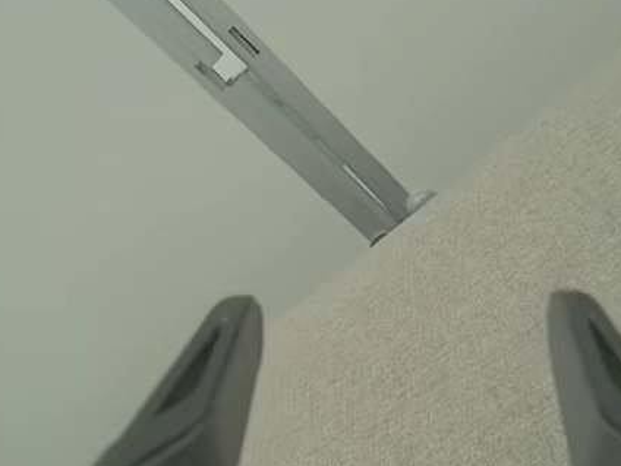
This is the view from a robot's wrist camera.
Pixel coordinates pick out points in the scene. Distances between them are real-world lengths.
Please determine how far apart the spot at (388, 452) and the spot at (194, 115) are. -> approximately 0.543 metres
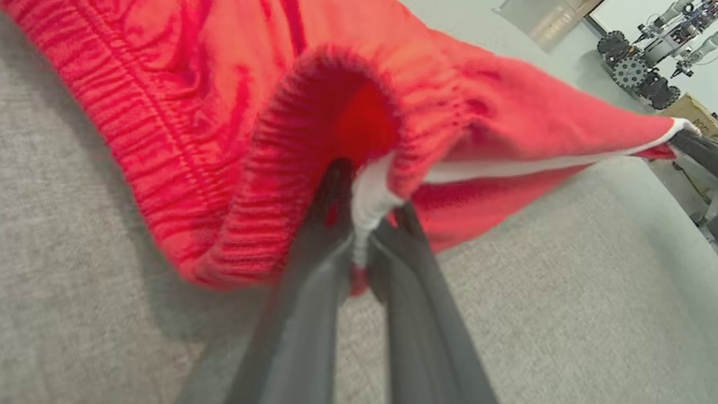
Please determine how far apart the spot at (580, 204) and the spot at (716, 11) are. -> approximately 3.486 metres
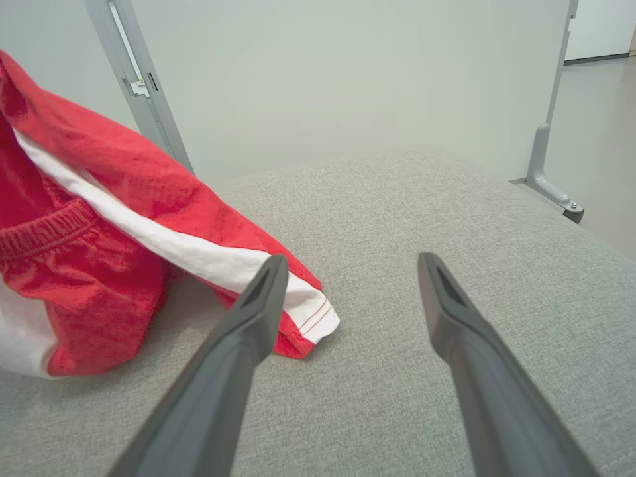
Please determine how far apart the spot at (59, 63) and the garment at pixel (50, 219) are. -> approximately 0.671 metres
